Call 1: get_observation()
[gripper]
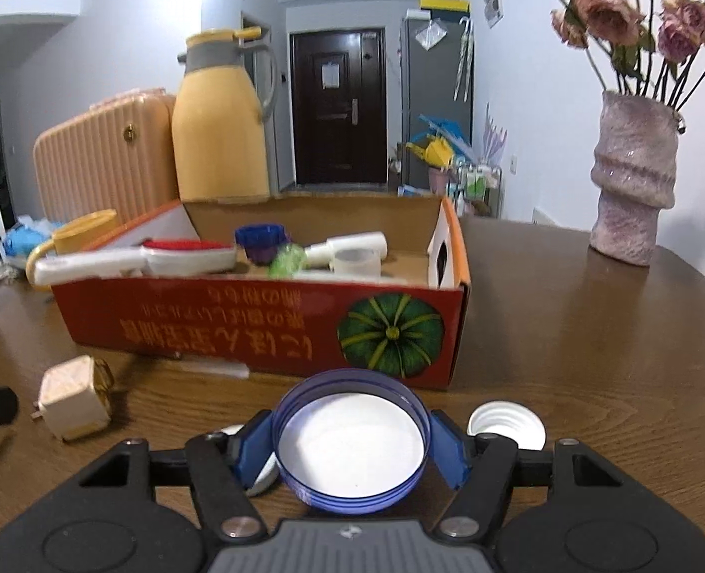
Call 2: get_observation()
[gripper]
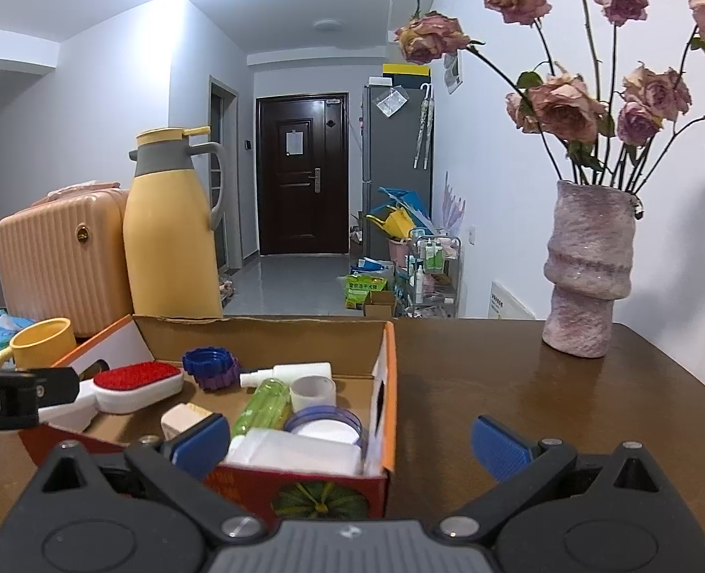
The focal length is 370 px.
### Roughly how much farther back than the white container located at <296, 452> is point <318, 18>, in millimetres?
2811

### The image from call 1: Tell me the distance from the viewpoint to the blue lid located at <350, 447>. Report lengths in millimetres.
130

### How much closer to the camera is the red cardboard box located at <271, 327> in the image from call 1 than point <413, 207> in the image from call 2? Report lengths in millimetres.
2331

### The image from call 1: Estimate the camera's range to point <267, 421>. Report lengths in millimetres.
123

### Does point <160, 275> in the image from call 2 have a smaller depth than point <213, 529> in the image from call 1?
No

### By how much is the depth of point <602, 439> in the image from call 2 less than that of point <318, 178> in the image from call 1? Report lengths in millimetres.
4316

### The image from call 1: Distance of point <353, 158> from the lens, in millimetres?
4420

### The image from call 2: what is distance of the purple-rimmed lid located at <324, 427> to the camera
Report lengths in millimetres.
314

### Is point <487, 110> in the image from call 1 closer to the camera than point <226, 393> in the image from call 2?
No

